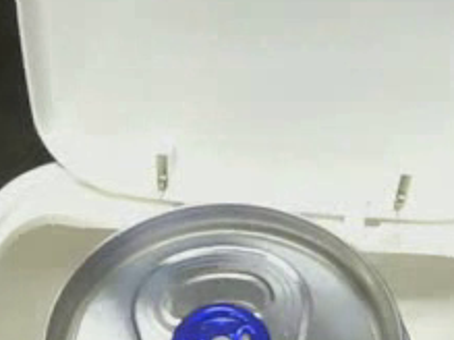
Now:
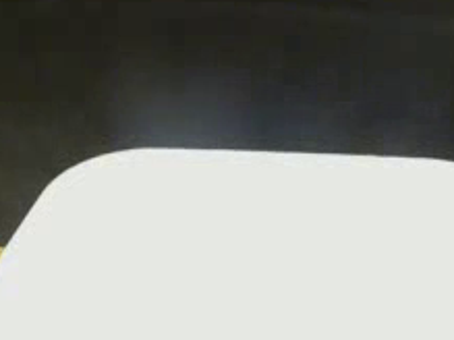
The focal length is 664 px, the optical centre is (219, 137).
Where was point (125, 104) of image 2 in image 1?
hidden
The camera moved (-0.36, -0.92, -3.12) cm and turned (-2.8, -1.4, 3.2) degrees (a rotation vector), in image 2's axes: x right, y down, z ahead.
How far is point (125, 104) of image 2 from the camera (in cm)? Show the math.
In image 1: hidden, so can't triangulate
Estimated depth: about 48.4 cm
